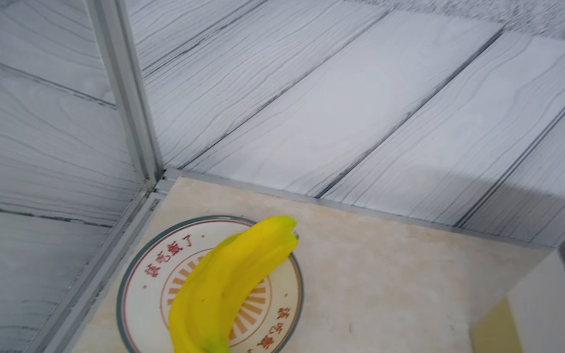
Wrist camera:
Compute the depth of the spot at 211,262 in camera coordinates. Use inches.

12in

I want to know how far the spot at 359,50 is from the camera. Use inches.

14in

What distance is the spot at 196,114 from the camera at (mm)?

439mm

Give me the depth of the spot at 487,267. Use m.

0.41m

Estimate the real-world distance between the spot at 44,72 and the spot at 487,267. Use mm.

579mm

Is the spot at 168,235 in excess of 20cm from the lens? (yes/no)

yes

